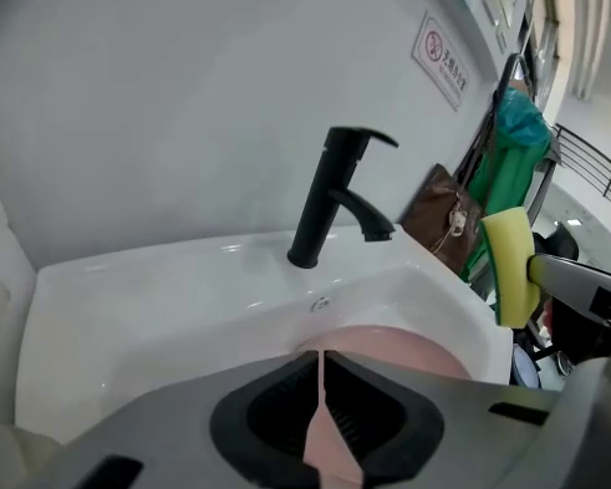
Q: Tell me if point (265, 232) is beyond 400 millimetres from the camera.
A: No.
Q: Point (485, 176) nearer to the lens than point (449, 288)?
A: No.
Q: what is distance of point (363, 202) to the camera
Use millimeters. Leave out the unit.
A: 167
Q: In this photo, does point (248, 121) lie less than 100 millimetres from the point the shot was taken from?
A: No.
